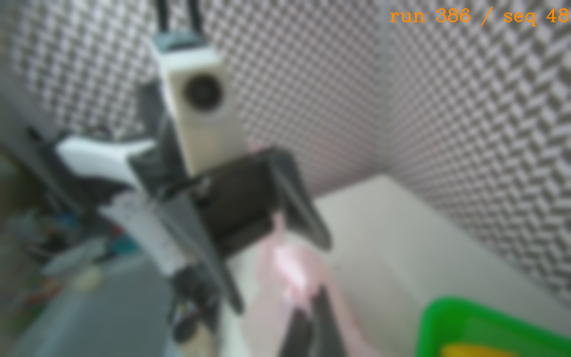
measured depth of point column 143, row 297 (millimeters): 610
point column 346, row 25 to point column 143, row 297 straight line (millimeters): 1025
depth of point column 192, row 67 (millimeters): 102
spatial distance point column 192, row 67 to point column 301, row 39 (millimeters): 646
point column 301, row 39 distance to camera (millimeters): 624
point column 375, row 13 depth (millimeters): 652
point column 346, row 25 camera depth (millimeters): 643
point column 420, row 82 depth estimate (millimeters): 614
